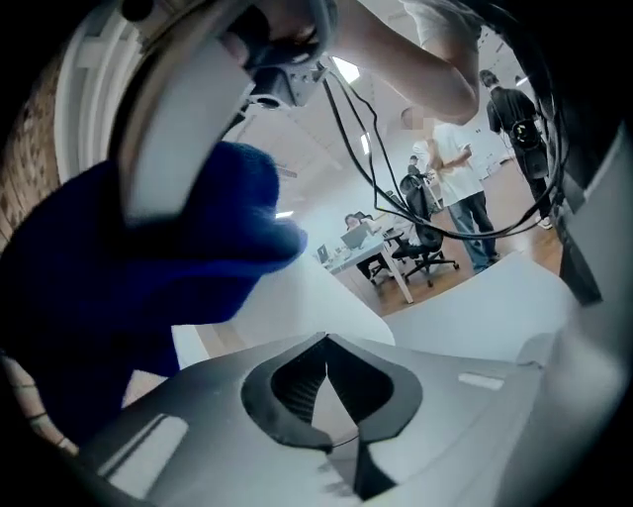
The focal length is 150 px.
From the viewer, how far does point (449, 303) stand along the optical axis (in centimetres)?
33.3

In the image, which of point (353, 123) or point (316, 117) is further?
point (353, 123)

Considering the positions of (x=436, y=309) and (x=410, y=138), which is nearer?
(x=436, y=309)

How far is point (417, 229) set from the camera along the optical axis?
1343mm

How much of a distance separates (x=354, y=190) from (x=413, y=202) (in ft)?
11.295

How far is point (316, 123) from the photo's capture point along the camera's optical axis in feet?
7.622

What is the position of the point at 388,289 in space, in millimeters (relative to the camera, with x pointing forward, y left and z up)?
(1901, -908, -472)

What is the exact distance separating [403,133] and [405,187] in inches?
151.44

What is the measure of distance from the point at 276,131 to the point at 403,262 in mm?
3022

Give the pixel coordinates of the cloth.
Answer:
(149, 258)

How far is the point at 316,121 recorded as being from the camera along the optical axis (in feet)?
7.443

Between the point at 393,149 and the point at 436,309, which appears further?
the point at 393,149

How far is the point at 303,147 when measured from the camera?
280.5cm

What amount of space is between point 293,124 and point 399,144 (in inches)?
127.87

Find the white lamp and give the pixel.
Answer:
(163, 149)

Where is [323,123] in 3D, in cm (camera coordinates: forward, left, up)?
(240.3, -5.6, 261.0)

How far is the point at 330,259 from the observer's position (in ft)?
6.790

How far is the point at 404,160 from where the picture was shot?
11.789 feet

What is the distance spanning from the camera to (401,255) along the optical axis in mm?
1587
